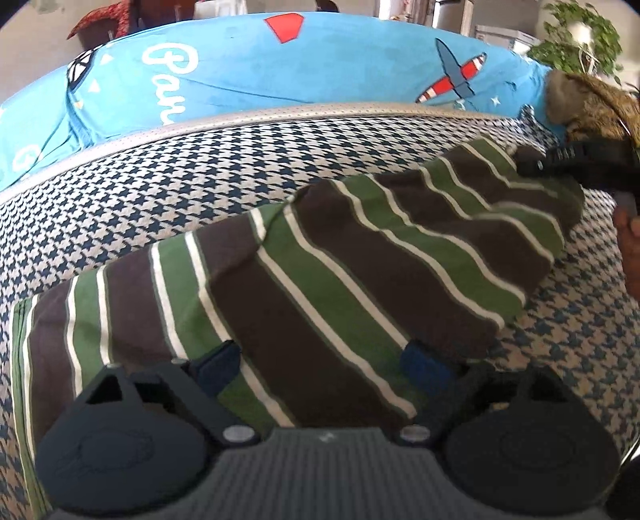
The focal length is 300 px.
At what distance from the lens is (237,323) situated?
16.1cm

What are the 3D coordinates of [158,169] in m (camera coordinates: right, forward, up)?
(-0.187, 0.279, 0.119)

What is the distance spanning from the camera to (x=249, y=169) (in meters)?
0.277

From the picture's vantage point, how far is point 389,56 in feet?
1.256

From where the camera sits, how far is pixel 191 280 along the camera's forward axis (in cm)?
17.6

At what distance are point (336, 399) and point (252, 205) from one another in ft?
0.577

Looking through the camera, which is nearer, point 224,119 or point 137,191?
point 137,191

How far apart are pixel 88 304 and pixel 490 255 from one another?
11.09 inches

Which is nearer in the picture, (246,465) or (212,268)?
(246,465)

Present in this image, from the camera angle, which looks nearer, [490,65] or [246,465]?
[246,465]

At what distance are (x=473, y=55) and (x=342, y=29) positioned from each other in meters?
0.267

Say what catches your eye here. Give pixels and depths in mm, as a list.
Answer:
- striped garment [320,288]: 177 mm
- houndstooth cushion [199,180]: 264 mm

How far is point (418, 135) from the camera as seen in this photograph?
0.357 meters

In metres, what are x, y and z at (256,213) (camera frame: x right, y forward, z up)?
(-0.049, 0.203, 0.045)

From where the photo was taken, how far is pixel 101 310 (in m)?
0.158

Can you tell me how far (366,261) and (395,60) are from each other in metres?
0.412

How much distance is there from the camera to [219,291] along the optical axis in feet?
0.563

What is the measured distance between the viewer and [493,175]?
23.7 cm
